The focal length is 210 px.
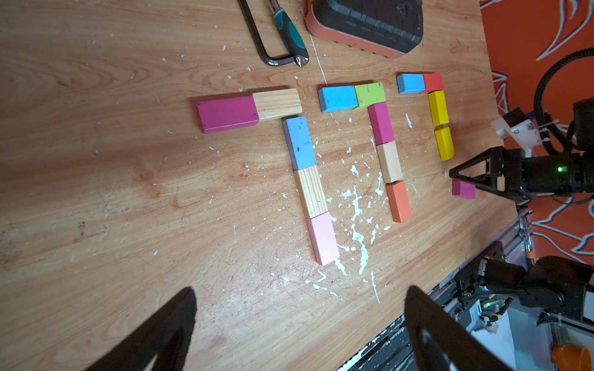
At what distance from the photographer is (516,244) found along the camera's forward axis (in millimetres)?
548

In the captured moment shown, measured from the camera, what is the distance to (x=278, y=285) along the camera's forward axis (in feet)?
0.83

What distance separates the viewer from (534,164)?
1.131 ft

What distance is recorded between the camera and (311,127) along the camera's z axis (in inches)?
11.26

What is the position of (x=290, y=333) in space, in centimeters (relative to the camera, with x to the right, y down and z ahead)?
(-1.1, 17.8, 25.7)

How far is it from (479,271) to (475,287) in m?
0.04

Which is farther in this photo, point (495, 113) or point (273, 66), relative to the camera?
point (495, 113)

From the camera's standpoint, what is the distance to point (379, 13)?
0.28 meters

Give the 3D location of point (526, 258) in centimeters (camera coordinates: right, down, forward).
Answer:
(62.3, 20.5, 57.0)

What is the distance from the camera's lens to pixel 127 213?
0.19 m

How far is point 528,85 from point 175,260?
85.9 cm

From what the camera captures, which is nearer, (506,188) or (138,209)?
(138,209)

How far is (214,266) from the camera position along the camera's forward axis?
0.22 meters

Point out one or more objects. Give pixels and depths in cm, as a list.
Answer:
- hex key (257, 39): 25.3 cm
- wooden table (96, 192): 18.3 cm
- black case (363, 22): 27.5 cm

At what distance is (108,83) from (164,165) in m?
0.08

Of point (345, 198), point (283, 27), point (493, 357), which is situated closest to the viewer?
point (493, 357)

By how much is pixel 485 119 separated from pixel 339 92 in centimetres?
45.5

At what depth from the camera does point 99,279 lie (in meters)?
0.18
